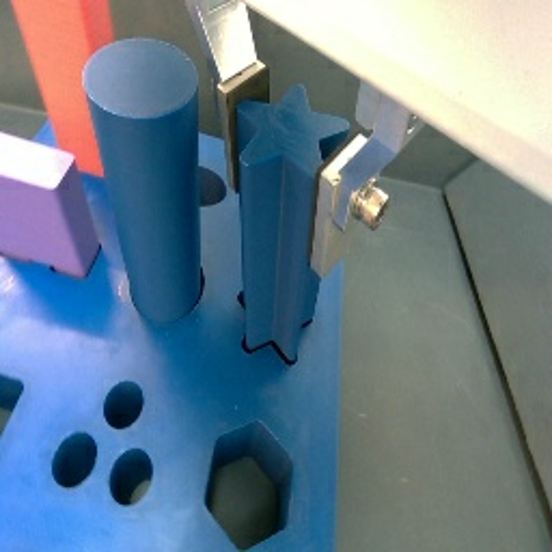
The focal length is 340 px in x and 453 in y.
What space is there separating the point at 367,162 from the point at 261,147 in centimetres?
3.7

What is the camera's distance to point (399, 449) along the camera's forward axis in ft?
0.754

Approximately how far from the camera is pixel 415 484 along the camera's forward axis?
0.221 m

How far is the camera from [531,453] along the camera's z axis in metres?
0.237

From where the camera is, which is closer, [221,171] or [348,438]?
[348,438]

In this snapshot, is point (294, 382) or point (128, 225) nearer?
point (128, 225)

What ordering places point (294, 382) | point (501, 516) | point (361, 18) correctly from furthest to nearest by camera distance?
1. point (501, 516)
2. point (294, 382)
3. point (361, 18)

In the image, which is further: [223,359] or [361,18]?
[223,359]

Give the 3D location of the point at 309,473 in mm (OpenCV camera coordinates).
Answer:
(20, 73, 166)

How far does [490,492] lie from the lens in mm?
225

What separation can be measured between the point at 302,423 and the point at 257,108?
0.389 feet

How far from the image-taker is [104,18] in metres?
0.182

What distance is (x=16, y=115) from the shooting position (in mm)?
321

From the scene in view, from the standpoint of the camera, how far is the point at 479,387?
26.2 centimetres

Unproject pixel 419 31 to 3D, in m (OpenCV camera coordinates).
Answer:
(0.029, -0.036, 0.065)

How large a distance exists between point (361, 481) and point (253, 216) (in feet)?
0.527

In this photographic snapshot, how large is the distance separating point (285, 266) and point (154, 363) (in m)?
0.086

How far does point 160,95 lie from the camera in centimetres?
11.9

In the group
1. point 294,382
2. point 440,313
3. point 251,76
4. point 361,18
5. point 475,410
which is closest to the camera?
point 361,18

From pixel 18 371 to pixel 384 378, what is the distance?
23.1 cm

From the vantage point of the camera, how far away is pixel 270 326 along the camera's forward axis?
0.177m

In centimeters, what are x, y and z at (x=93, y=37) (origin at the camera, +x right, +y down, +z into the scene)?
(-9.4, -9.5, 17.7)

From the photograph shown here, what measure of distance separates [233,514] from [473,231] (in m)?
0.285
